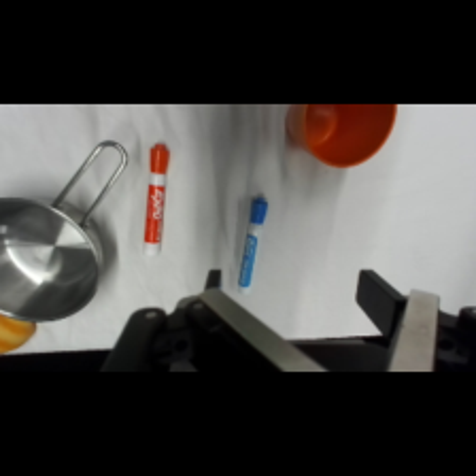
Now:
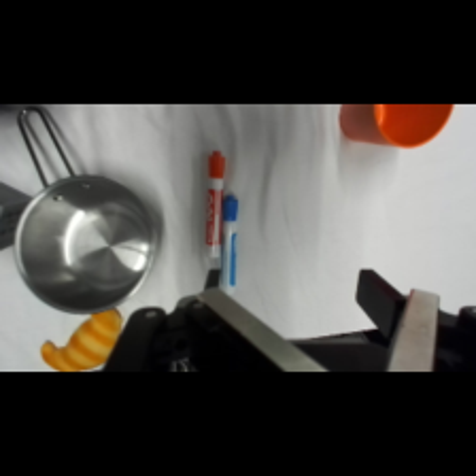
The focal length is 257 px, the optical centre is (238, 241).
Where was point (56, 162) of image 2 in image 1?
out of view
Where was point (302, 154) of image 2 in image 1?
[245, 155]
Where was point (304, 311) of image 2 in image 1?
hidden
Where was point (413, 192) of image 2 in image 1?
[362, 208]
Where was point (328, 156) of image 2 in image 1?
[273, 160]
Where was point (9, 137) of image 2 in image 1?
out of view
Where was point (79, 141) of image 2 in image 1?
out of view
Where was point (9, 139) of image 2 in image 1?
out of view
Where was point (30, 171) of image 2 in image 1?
out of view
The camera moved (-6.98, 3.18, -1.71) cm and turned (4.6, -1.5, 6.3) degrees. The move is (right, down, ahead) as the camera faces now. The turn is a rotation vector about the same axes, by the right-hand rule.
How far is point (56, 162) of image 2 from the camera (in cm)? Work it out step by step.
Match in image 1: out of view, so can't triangulate
Depth ≈ 27.1 cm
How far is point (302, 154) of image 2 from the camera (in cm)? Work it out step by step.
Match in image 1: (245, 155)
Lens distortion: small
Without the rotation = (245, 155) rotated by (-4.6, 1.5, -6.3) degrees = (243, 177)
Disparity in x = 243 - 302 = -59 px
Pixels from centre = 243 - 238 = 5 px
Depth = (focal length · move right - pixels from centre · move ahead) / disparity = (257 · (-6.98) - 5 · (-1.71)) / (-59) = (-1793.86 - (-8.55)) / (-59) = -1785.31 / (-59) = 30.3 cm
